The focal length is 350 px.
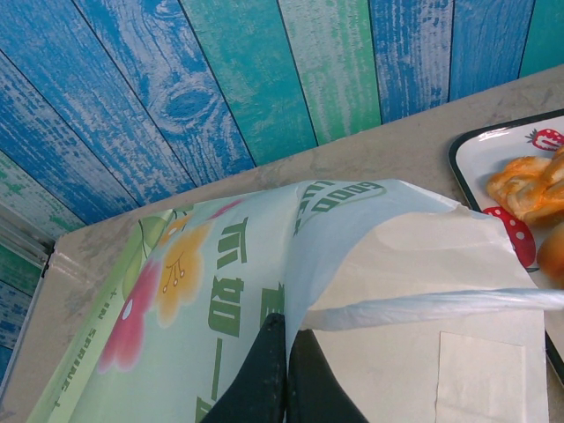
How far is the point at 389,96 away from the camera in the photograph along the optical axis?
45.5 centimetres

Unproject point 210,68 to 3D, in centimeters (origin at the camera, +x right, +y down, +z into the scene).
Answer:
(-8.5, -16.7, 39.8)

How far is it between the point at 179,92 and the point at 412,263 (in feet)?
1.179

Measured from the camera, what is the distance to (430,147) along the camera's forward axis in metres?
0.414

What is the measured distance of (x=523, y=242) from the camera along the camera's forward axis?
30.5 centimetres

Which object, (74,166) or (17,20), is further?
(74,166)

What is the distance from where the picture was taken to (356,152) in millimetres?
446

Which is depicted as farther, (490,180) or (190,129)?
(190,129)

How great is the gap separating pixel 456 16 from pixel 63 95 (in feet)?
1.525

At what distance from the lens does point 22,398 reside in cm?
36.3

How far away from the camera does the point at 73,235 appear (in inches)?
20.04

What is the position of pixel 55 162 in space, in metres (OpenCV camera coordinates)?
(-0.302, -0.066, 0.452)

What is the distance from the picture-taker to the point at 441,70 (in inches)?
17.32

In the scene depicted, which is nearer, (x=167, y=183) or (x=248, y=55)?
(x=248, y=55)

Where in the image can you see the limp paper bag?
(397, 265)

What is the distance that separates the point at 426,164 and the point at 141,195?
0.397 meters

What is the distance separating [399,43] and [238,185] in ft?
0.877

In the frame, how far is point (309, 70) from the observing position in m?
0.417
